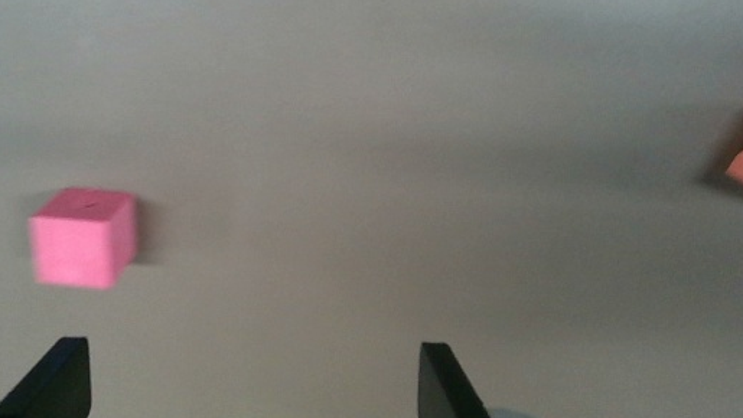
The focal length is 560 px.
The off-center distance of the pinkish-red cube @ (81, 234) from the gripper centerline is 15 cm to the left.
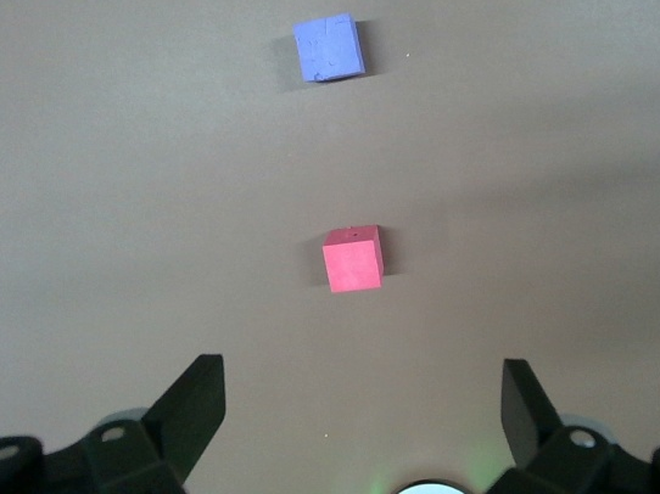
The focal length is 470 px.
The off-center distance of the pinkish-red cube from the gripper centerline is 4 cm to the left.
